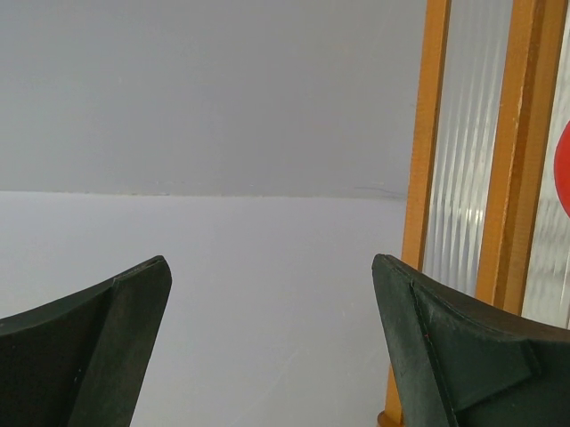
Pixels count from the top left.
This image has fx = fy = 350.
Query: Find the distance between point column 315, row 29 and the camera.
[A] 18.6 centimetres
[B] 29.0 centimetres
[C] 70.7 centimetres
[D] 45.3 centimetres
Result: D
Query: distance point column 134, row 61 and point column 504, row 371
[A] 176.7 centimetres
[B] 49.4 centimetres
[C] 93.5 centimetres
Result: B
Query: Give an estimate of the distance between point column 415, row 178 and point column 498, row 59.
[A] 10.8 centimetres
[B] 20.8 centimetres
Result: A
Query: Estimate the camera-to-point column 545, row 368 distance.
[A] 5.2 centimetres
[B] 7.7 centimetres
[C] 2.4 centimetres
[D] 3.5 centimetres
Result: A
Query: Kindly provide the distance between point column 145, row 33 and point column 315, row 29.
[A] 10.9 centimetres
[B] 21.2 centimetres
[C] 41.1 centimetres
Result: B
